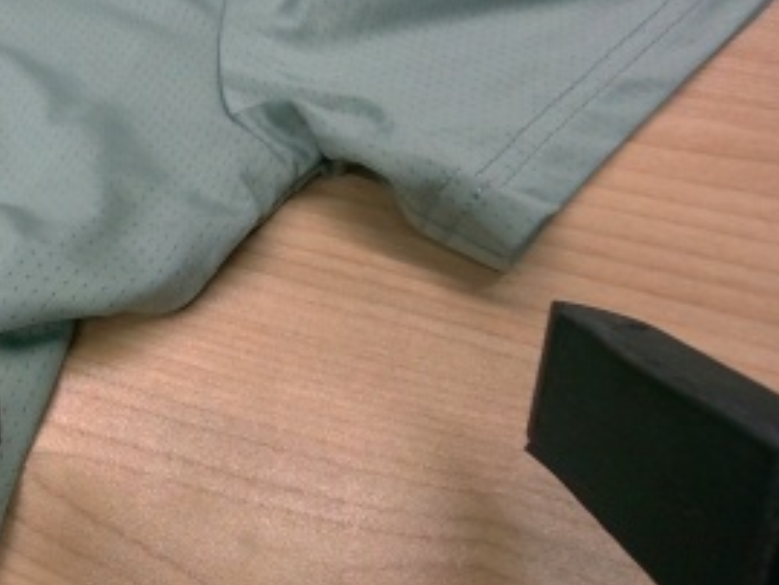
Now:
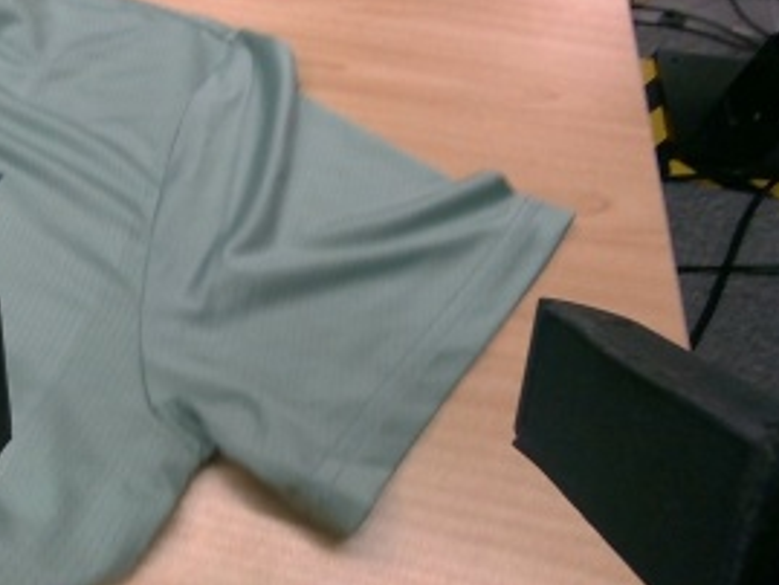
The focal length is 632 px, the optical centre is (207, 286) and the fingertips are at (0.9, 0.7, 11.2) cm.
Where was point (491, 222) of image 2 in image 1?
out of view
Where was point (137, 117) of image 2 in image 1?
out of view
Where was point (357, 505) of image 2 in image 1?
[513, 233]
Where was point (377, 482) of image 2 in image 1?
[538, 215]
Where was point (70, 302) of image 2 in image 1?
[131, 21]
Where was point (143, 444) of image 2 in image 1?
[218, 155]
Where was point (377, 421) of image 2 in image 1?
[537, 152]
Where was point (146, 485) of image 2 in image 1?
[220, 195]
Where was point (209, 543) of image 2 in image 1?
[303, 277]
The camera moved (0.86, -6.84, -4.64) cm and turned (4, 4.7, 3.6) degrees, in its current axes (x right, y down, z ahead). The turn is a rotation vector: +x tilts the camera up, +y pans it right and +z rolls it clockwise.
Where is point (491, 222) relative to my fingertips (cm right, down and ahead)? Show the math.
Match in image 1: out of view, so can't triangulate
Depth ≈ 24.6 cm
Right of the camera = (x - centre x) · depth / focal length = (491 - 207) · 24.6 / 632 = 11.1 cm
Down from the camera = (y - centre y) · depth / focal length = (222 - 286) · 24.6 / 632 = -2.5 cm
From the fingertips = (right, down, depth) - fingertips = (11.1, -2.5, 24.6) - (0.9, 0.7, 11.2) = (10.2, -3.2, 13.4) cm
Is that point where the fingertips would close? no
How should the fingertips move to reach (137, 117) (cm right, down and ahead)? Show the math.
Match in image 1: out of view, so can't triangulate
Depth ≈ 28.6 cm
Right of the camera = (x - centre x) · depth / focal length = (137 - 207) · 28.6 / 632 = -3.2 cm
Down from the camera = (y - centre y) · depth / focal length = (117 - 286) · 28.6 / 632 = -7.6 cm
From the fingertips = (right, down, depth) - fingertips = (-3.2, -7.6, 28.6) - (0.9, 0.7, 11.2) = (-4.1, -8.3, 17.4) cm
Is that point where the fingertips would close? no
